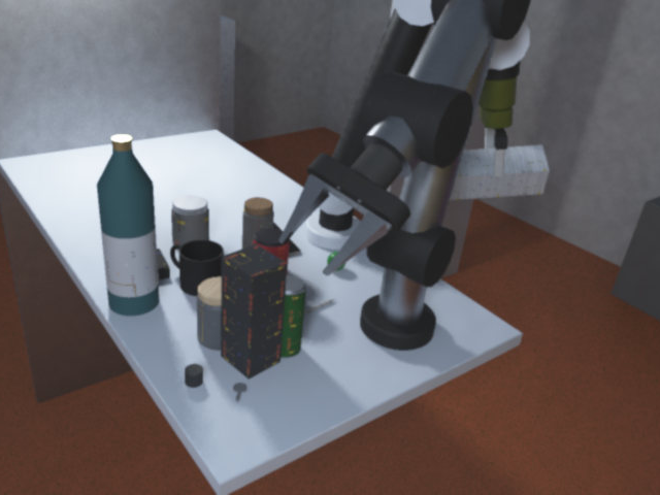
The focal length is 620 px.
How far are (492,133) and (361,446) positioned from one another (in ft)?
3.771

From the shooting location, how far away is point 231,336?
0.972 metres

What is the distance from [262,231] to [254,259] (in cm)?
22.7

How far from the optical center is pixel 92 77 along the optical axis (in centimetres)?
165.3

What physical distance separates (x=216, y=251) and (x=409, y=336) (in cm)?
40.7

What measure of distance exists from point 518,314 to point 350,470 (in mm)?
1194

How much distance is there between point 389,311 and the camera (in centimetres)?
107.1

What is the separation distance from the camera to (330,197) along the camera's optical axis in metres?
1.304

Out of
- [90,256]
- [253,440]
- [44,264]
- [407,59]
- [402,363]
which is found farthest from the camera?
[44,264]

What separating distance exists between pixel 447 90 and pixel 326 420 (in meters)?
0.497

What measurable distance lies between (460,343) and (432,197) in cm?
29.2

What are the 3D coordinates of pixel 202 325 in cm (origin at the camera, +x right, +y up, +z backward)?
(-20.6, -12.6, -100.5)

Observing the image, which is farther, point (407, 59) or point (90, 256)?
point (90, 256)

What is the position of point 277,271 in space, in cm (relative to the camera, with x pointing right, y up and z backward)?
(-7.7, -3.6, -91.6)

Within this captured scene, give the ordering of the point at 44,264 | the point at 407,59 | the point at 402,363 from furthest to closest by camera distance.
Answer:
the point at 44,264 → the point at 407,59 → the point at 402,363

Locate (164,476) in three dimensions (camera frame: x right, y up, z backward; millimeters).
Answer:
(-482, -669, -1809)

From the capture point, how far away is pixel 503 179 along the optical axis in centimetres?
122.0

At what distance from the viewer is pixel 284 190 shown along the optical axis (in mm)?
1604

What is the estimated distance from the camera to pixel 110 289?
1.071 m

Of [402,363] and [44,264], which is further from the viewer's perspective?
[44,264]

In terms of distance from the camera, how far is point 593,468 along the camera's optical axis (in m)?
1.984

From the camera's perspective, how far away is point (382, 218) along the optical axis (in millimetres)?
782
